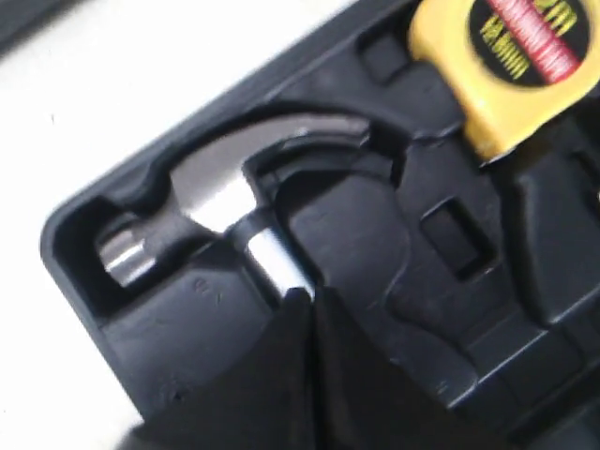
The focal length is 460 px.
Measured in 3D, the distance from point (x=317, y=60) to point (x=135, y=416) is 147 millimeters.
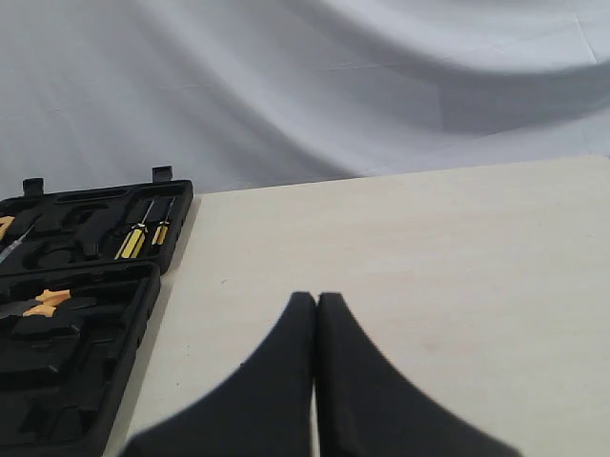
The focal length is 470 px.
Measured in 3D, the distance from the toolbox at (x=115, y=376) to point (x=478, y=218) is 432 millimeters.
